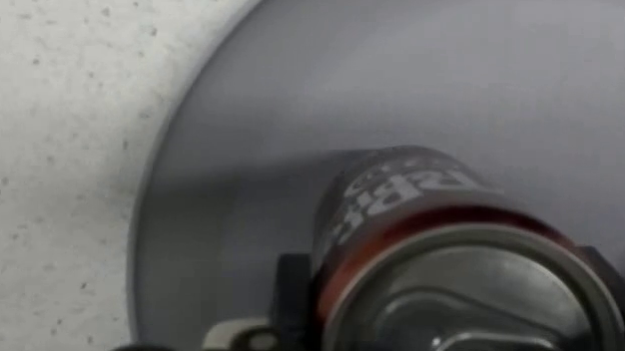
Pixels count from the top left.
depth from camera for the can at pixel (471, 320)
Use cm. Approximately 13.5 cm.
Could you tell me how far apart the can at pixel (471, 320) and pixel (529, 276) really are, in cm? Approximately 1.3 cm.
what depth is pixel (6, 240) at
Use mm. Approximately 252 mm.
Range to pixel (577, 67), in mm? Approximately 234 mm.
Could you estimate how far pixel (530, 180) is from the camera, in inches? Approximately 9.6 in.
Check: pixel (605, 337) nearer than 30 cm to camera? Yes.
